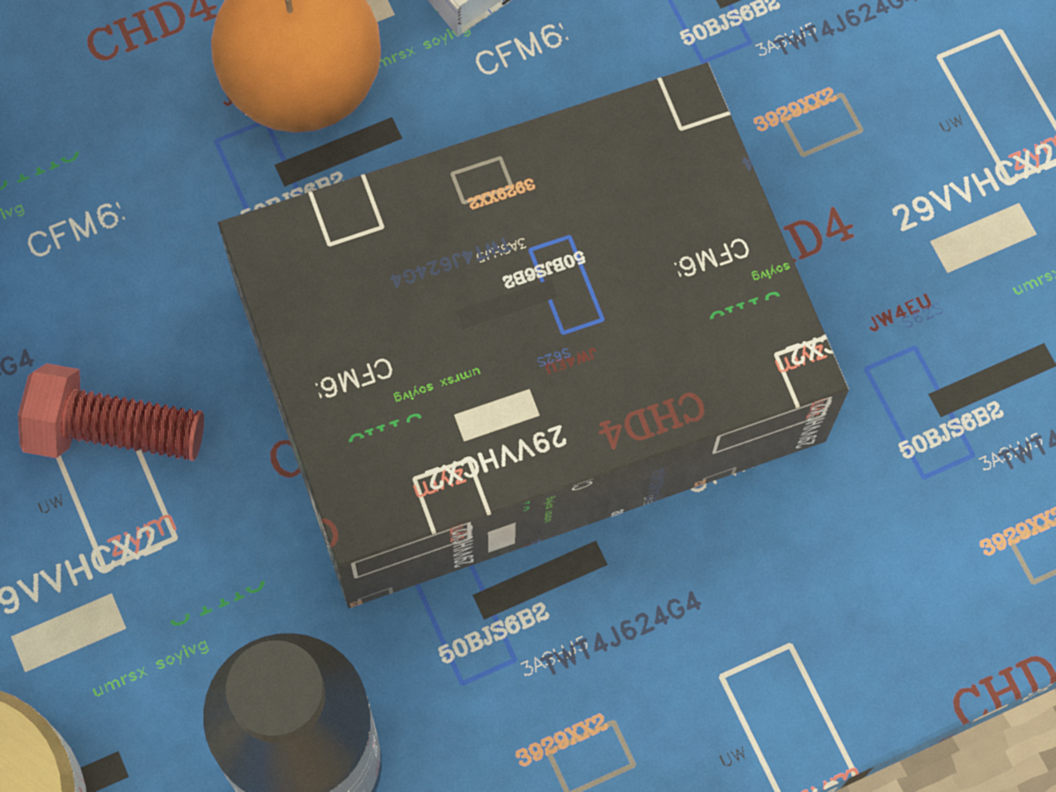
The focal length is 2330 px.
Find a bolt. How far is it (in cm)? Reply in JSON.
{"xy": [99, 419], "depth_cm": 87.6}
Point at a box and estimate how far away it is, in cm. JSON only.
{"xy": [531, 332], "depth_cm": 84.5}
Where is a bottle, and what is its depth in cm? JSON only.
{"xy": [291, 719], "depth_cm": 72.2}
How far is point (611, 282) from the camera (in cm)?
85.2
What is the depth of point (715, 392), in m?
0.839
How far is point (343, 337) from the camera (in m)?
0.844
